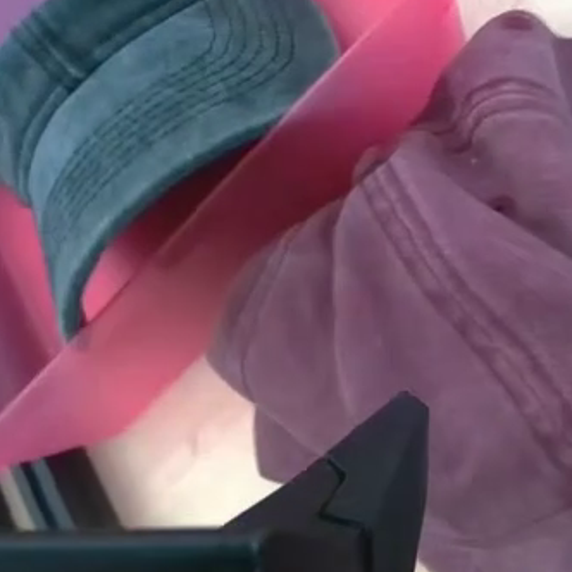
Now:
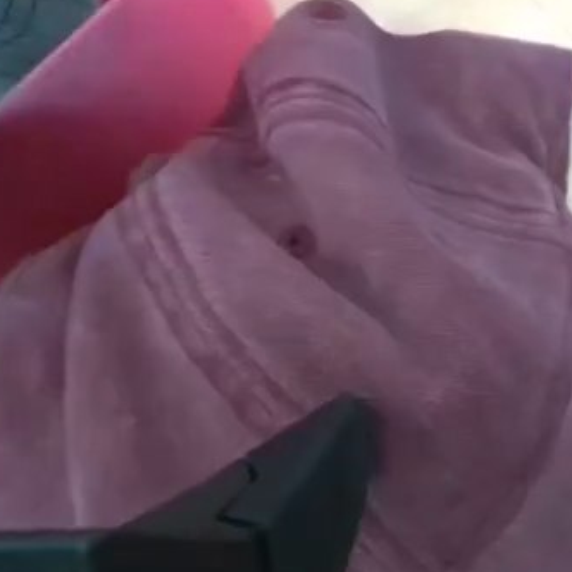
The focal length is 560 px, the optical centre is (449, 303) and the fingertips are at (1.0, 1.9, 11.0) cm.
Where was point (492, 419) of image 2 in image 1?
out of view
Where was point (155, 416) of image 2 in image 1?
[400, 340]
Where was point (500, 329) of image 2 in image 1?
out of view
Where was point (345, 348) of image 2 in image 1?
[551, 282]
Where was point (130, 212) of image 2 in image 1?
[374, 186]
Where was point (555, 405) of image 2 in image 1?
out of view
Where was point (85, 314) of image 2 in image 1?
[344, 263]
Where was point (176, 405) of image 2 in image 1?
[415, 332]
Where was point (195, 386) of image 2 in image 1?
[429, 317]
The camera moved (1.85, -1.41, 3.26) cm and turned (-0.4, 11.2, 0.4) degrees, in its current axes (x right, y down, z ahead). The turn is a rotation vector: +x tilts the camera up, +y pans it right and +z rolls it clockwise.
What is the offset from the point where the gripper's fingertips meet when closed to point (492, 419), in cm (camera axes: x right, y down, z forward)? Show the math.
Same point in image 1: out of view, so can't triangulate
Depth ≈ 10.1 cm
Right of the camera = (x - centre x) · depth / focal length = (492 - 449) · 10.1 / 560 = 0.8 cm
Down from the camera = (y - centre y) · depth / focal length = (419 - 303) · 10.1 / 560 = 2.1 cm
Offset = (right, down, depth) - fingertips = (0.8, 2.1, 10.1) - (1.0, 1.9, 11.0) = (-0.2, 0.2, -0.9) cm
Between the fingers? yes
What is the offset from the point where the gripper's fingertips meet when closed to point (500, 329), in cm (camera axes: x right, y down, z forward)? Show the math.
Same point in image 1: out of view, so can't triangulate
Depth ≈ 10.4 cm
Right of the camera = (x - centre x) · depth / focal length = (500 - 449) · 10.4 / 560 = 0.9 cm
Down from the camera = (y - centre y) · depth / focal length = (329 - 303) · 10.4 / 560 = 0.5 cm
Offset = (right, down, depth) - fingertips = (0.9, 0.5, 10.4) - (1.0, 1.9, 11.0) = (-0.1, -1.4, -0.6) cm
Between the fingers? maybe
